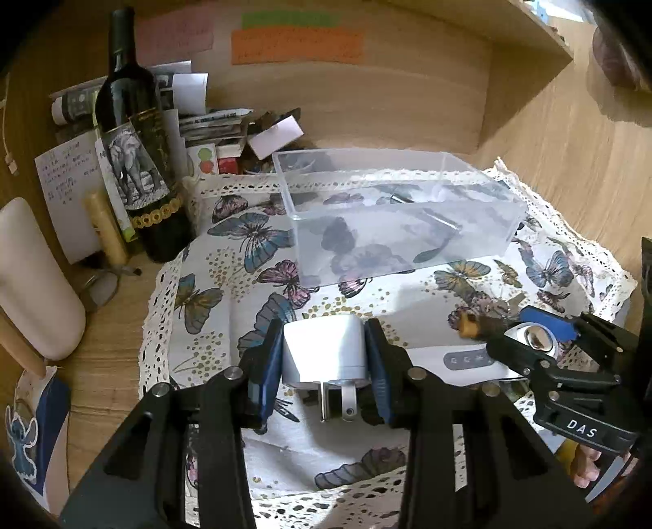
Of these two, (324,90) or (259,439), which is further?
(324,90)

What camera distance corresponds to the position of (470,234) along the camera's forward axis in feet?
0.712

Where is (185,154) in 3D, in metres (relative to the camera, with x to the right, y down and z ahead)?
(-0.160, -0.124, 0.233)

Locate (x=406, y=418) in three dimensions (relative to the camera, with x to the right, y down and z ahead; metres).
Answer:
(0.024, 0.046, 0.061)

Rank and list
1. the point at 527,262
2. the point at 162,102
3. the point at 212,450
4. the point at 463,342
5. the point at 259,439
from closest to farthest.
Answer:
the point at 212,450
the point at 259,439
the point at 463,342
the point at 162,102
the point at 527,262

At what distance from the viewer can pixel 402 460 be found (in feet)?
0.344

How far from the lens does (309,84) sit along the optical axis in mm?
322

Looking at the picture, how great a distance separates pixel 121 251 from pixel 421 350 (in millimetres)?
328

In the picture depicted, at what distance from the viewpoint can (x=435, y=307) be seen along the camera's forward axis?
0.642ft

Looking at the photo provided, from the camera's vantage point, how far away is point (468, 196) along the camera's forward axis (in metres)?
0.297

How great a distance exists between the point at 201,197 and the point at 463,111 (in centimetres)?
52.5

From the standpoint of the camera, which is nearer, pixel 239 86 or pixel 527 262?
pixel 527 262

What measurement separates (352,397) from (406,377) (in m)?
0.039

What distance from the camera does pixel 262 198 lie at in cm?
30.4

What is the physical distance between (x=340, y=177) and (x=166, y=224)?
0.773 ft

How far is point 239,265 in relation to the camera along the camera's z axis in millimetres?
225

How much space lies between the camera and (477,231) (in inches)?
8.52

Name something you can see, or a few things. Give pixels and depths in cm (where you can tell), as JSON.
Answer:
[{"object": "wooden worktop", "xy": [114, 346]}, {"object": "butterfly cloth", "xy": [228, 325], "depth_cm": 17.4}, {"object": "wine bottle", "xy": [136, 142], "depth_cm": 15.5}, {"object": "clear plastic bin", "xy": [397, 211]}, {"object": "white plug adapter", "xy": [326, 352], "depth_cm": 9.6}]
